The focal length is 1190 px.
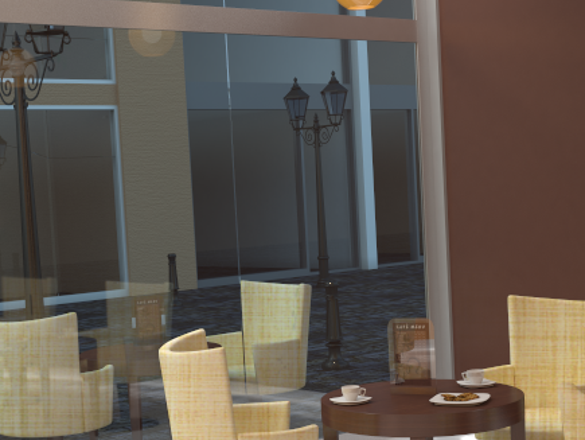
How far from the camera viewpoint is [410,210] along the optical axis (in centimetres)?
771

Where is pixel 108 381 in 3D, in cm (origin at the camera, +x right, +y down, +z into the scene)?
(-97, 85, 620)

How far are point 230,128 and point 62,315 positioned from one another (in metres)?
1.49

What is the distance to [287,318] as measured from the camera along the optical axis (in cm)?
701

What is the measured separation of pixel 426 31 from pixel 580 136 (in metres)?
1.35

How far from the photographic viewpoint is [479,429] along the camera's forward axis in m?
4.79

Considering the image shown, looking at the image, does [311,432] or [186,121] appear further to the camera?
[186,121]

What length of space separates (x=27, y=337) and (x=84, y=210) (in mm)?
719

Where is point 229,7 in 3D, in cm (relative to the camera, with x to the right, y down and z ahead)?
(-36, -119, 677)

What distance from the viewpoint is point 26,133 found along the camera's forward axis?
5.92m

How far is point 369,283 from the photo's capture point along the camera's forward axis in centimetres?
745

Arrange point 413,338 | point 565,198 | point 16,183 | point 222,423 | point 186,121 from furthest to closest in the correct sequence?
point 565,198
point 186,121
point 16,183
point 413,338
point 222,423

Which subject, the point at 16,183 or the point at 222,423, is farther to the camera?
the point at 16,183

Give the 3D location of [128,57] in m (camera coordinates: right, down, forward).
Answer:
(-0.87, -0.86, 6.32)

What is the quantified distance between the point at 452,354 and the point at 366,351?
70 cm

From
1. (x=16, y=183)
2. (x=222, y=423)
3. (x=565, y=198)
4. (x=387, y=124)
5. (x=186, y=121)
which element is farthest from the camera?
(x=387, y=124)

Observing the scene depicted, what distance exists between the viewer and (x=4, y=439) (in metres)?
5.80

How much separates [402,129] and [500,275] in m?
1.11

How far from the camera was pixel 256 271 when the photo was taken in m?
6.87

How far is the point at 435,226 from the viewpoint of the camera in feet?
25.7

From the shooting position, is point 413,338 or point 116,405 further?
point 116,405

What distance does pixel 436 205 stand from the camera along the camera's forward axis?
7839 mm

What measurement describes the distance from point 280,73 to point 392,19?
100 cm
